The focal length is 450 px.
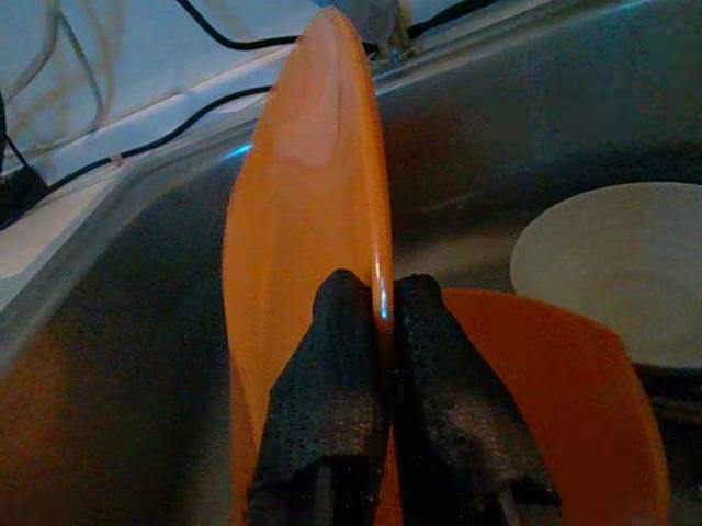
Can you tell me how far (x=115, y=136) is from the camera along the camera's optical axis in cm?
44.2

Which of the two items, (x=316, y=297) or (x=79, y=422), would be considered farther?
(x=79, y=422)

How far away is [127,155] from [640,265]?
462 mm

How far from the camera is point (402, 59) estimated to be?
1.161 feet

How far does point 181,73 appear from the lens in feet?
1.37

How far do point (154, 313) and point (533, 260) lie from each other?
0.28 m

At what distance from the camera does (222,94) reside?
0.42 metres

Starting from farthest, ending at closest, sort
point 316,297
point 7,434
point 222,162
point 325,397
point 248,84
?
point 248,84 > point 222,162 > point 7,434 > point 316,297 > point 325,397

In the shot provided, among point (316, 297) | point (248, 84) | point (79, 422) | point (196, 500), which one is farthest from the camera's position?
point (248, 84)

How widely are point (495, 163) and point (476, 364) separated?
32.9 centimetres

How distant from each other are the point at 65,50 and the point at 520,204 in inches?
17.13

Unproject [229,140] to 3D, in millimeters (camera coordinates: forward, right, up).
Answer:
(367, -102, 99)

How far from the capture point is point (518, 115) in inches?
13.36

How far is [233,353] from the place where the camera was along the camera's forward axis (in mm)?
230

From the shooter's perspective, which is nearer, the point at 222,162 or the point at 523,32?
the point at 523,32

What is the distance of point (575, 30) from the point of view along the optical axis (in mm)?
301

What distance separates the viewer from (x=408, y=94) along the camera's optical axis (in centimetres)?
33.5

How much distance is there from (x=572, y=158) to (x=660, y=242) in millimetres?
96

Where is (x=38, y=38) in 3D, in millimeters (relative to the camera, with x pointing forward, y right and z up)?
(389, -279, 196)

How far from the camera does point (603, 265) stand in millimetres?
309

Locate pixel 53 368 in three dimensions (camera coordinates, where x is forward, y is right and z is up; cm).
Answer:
(24.0, -16.4, -6.1)

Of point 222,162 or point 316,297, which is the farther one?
point 222,162

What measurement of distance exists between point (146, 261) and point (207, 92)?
0.19 metres
